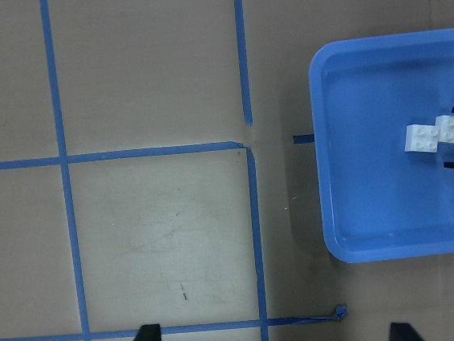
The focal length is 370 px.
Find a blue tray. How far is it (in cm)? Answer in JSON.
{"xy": [393, 204], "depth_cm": 48.3}
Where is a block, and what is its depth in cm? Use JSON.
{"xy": [421, 136], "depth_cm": 45.5}
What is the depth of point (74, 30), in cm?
46.3
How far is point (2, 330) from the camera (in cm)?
50.3
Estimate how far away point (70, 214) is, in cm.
48.7
